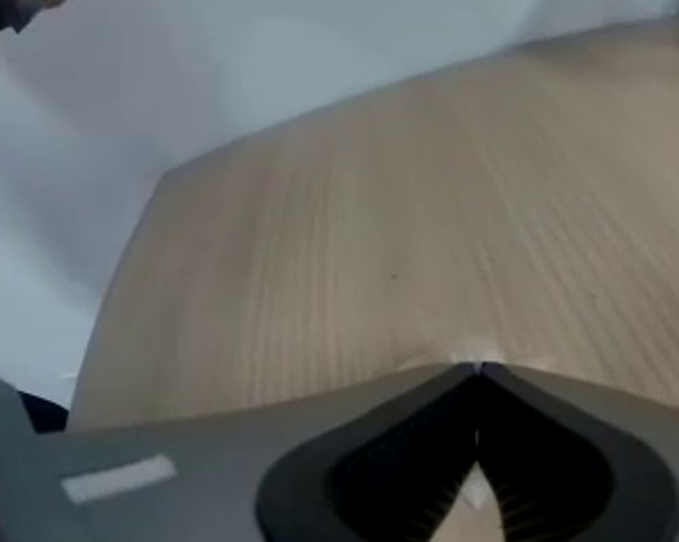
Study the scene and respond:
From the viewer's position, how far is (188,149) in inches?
15.57

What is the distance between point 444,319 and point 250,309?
0.118 metres

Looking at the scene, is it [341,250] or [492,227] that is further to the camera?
[341,250]

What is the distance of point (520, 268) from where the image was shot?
149mm

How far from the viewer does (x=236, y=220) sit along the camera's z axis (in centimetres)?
28.3

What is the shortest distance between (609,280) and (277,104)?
343 mm

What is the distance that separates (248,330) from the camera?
0.210 m

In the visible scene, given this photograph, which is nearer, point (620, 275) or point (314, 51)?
point (620, 275)

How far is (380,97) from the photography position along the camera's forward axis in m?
0.309

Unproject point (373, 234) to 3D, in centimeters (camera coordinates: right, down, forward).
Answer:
(1.9, -2.1, 20.7)

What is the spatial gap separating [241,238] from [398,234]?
125 mm

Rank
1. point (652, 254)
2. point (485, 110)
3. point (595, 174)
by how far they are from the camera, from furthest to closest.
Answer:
point (485, 110) > point (595, 174) > point (652, 254)

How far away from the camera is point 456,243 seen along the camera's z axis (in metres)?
0.175

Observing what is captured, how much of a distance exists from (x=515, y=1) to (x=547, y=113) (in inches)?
6.06

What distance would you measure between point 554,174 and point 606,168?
3.3 cm

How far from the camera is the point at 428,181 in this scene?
0.212 meters

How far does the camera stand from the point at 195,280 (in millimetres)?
263

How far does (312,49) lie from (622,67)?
28.9 cm

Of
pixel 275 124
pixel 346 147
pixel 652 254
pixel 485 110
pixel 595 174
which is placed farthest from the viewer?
pixel 275 124

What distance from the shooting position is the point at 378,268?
19.1 cm

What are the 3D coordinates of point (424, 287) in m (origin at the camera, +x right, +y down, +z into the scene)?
(0.041, 0.009, 0.170)

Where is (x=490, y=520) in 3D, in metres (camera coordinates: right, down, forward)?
(0.050, 0.103, 0.120)

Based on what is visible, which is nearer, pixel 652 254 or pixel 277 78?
pixel 652 254
